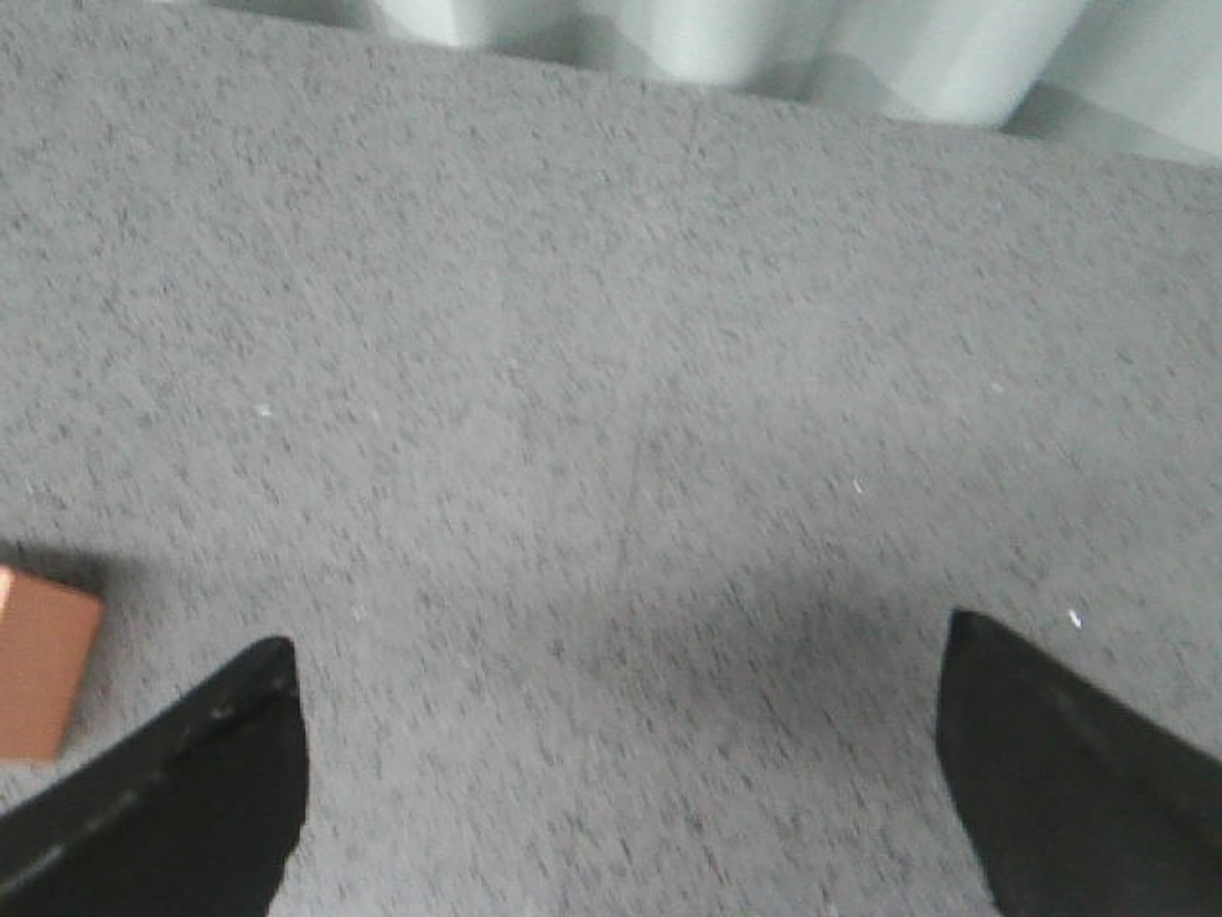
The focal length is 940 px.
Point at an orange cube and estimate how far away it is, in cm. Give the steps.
Position in the image: (48, 619)
Endpoints: (50, 583), (50, 759)
Span in pixels = 759 - 583 = 176 px
True span: about 6.3 cm
Distance from the camera = focal length * true span / span in pixels = 940 * 6.3 / 176 = 33.6 cm
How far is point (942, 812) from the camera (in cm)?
34.3
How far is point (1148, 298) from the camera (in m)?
0.423
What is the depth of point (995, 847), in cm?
10.1
